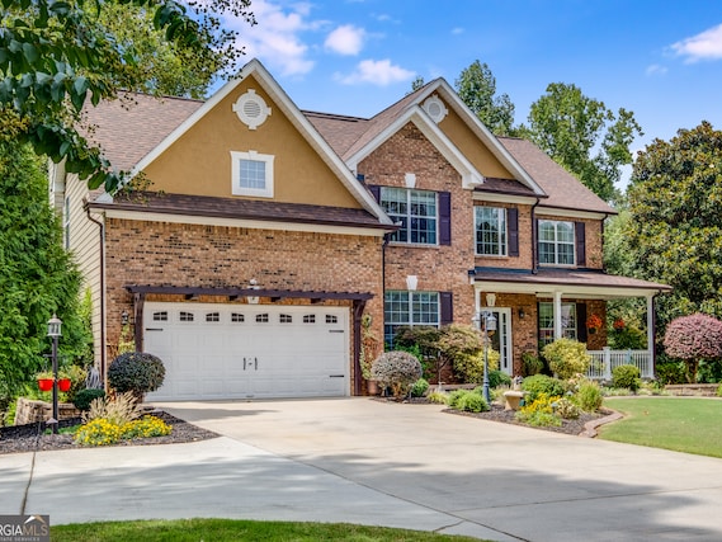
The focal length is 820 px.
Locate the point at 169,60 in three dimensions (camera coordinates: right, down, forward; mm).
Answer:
(-6104, -6712, 26259)

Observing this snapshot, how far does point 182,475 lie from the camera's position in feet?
31.4

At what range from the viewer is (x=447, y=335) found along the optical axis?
22.7 m

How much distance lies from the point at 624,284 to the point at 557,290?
2.52 m

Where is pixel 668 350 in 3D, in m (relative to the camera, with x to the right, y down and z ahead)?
(10.04, 2.61, 26.68)

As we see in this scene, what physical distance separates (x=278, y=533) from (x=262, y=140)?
1566cm

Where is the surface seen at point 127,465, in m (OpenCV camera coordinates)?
(-2.95, 2.45, 10.41)

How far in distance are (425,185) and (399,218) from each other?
50.6 inches

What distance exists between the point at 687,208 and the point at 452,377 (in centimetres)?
1203

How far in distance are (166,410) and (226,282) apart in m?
4.00

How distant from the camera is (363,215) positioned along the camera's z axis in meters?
21.9

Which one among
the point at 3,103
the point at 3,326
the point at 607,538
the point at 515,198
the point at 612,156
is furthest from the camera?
the point at 612,156

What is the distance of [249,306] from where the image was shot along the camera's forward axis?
20.3 m

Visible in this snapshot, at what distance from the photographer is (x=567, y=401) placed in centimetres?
1595

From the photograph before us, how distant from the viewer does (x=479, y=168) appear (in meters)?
26.1

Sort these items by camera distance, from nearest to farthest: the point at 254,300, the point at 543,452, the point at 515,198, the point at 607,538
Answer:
the point at 607,538
the point at 543,452
the point at 254,300
the point at 515,198

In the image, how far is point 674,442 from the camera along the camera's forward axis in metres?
12.8

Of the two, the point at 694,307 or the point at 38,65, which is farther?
the point at 694,307

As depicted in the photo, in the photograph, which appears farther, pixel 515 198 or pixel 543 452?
pixel 515 198

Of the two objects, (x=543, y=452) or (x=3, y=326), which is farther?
(x=3, y=326)

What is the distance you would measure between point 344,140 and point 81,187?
304 inches

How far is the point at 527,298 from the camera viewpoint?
2617 cm

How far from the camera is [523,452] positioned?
1179 centimetres
